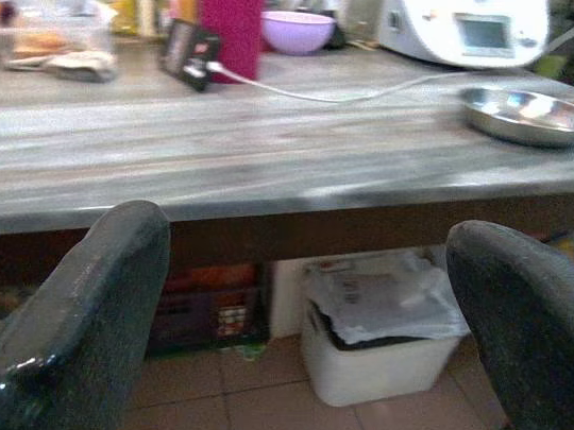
Question: Tell me which of the surface at x=553, y=346 and the surface at x=154, y=288 sits nearer to the lens.
Answer: The surface at x=553, y=346.

Question: how far away is the surface at x=552, y=346 from the camera in this shot
Measure in centimeters.
Answer: Approximately 6.7 cm.

Question: Say how far the surface at x=240, y=104 is from the surface at x=520, y=198. Measure in centimeters.
Answer: Approximately 31.7 cm.

